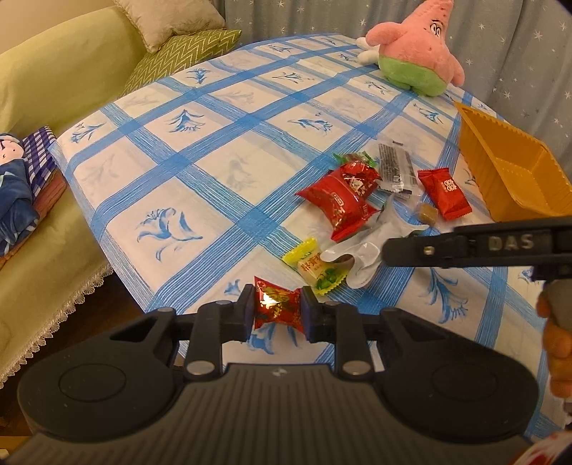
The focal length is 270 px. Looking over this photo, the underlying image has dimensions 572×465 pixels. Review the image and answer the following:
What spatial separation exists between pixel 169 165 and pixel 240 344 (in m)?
0.196

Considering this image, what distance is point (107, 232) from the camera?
21.0cm

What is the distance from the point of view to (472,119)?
1.056 feet

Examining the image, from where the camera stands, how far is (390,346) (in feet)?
0.247

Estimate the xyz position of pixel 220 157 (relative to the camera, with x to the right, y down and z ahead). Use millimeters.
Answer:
(-63, -74, 276)

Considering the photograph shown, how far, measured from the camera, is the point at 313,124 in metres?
0.330

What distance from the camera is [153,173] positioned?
10.01 inches

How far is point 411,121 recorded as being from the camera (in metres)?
0.376

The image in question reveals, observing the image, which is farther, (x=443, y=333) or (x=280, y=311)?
(x=280, y=311)

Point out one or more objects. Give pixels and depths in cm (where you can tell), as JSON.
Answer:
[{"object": "green sofa", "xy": [53, 89]}, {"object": "silver packet", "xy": [365, 250], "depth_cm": 19.4}, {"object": "brown cube candy", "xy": [427, 214], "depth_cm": 24.3}, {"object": "yellow candy", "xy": [315, 268], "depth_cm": 19.6}, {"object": "single red packet", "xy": [443, 193], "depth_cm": 25.1}, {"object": "dark bar packet", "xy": [395, 168], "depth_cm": 26.3}]

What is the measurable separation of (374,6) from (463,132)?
0.628 m

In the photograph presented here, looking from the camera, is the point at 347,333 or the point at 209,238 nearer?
the point at 347,333

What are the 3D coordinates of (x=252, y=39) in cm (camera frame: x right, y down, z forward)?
(-12.0, -85.7, 100.6)

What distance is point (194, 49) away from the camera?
0.765 meters

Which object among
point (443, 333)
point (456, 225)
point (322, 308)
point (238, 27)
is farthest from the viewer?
point (238, 27)

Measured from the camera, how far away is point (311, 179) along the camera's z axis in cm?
26.7

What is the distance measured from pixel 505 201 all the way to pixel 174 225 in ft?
1.175

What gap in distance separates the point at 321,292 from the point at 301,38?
69.6 centimetres
